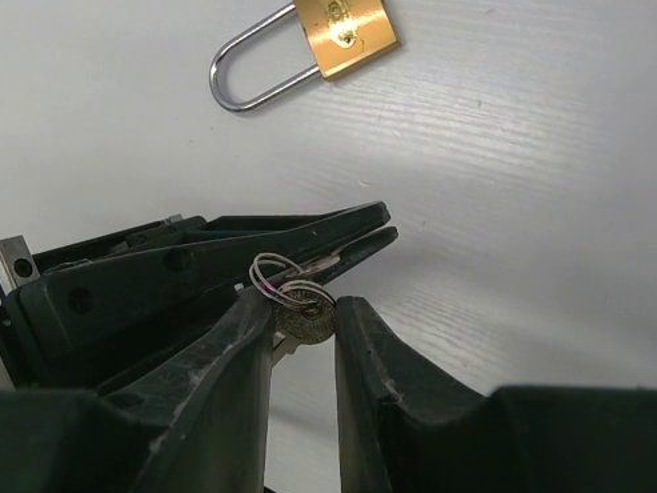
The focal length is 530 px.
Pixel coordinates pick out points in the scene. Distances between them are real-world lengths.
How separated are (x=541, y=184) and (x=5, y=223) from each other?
387 mm

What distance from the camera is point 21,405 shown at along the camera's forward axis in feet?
0.105

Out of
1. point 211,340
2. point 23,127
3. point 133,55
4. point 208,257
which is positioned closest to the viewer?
point 211,340

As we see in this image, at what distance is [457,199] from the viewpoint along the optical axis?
10.97 inches

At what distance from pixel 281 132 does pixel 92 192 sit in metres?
0.154

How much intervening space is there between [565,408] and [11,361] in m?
0.157

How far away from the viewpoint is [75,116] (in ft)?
1.211

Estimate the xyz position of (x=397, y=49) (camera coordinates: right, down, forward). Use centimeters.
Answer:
(3.8, -10.7, 28.4)

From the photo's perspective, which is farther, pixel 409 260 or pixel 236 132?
pixel 236 132

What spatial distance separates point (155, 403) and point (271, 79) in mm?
272

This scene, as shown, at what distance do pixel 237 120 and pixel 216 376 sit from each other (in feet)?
0.861

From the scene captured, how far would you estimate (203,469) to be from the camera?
0.060 metres

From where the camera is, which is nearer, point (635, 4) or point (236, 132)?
point (635, 4)

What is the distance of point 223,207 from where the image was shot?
0.330 m

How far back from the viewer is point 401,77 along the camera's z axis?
285 millimetres

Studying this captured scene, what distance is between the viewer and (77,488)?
3.6 cm

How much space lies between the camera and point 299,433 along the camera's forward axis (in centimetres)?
32.2

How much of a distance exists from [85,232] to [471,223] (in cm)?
26.8

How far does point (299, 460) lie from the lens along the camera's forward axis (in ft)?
1.061

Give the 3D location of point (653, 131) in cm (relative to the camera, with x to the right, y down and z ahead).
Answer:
(15.1, -5.4, 24.5)

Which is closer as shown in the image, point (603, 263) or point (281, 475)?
point (603, 263)

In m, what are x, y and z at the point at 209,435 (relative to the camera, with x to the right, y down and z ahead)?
(-0.014, 0.023, 0.063)

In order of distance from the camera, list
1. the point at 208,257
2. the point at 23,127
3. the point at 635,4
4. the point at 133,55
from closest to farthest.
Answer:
1. the point at 208,257
2. the point at 635,4
3. the point at 133,55
4. the point at 23,127
